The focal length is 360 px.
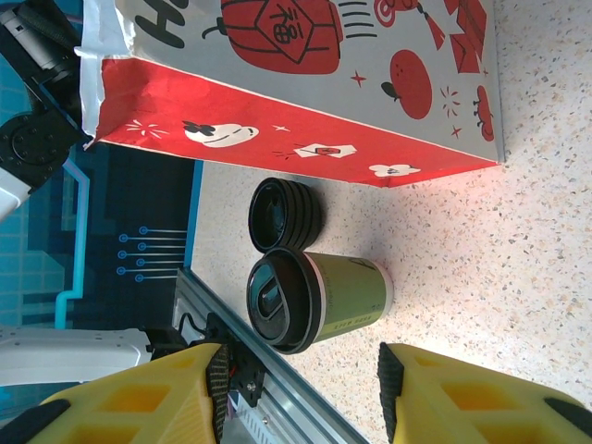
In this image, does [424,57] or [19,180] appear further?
[19,180]

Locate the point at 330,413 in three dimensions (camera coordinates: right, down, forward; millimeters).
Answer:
(38, 212, 408)

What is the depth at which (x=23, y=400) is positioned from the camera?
0.717 metres

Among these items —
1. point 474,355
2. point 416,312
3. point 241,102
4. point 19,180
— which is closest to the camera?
point 241,102

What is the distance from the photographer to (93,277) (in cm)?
75.1

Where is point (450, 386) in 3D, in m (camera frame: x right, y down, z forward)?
(0.030, 0.031, 0.070)

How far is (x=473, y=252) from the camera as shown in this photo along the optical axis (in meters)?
0.283

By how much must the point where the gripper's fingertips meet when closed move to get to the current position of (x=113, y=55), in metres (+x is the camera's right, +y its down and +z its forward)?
(-0.062, -0.091, 0.026)

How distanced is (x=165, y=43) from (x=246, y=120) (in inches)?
2.18

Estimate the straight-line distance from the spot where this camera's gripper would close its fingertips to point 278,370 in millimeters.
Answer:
435

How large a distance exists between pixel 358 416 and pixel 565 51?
36.0cm

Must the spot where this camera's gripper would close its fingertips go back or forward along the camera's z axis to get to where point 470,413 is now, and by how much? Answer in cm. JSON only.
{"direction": "back", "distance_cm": 3.4}

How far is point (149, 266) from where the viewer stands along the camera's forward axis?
2.669 ft

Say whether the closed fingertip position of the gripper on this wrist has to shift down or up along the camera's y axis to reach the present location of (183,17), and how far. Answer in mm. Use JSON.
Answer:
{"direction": "up", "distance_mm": 110}

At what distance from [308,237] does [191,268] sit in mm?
488

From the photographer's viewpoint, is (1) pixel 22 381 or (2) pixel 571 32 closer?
(2) pixel 571 32

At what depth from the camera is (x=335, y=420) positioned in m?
0.401

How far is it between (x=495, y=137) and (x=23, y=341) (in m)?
0.518

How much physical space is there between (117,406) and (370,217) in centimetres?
32.5

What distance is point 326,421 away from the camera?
411 mm

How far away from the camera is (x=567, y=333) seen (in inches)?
9.06

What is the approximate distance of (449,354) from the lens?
0.295 meters

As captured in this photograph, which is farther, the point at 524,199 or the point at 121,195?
the point at 121,195

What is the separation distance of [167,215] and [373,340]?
0.598 metres

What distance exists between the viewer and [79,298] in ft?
2.442

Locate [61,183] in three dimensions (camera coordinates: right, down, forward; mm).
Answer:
(-449, -80, 684)

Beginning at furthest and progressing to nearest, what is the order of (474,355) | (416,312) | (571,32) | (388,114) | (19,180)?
(19,180)
(416,312)
(474,355)
(571,32)
(388,114)
